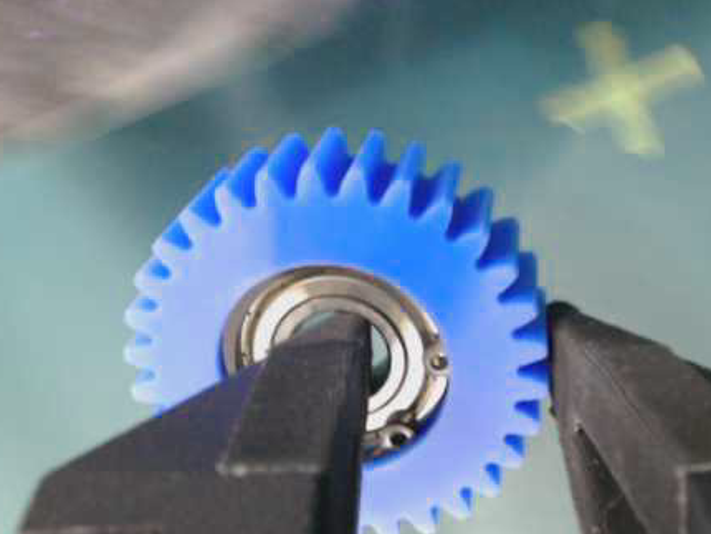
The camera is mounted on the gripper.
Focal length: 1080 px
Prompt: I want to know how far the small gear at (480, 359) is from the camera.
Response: It's roughly 6.3in from the lens.

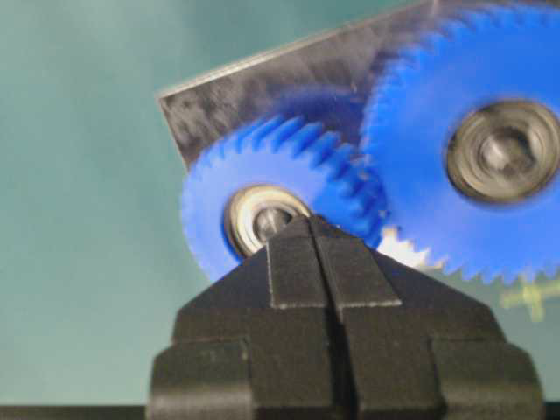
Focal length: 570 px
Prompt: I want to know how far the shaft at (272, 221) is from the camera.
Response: It's roughly 7.1in from the lens.

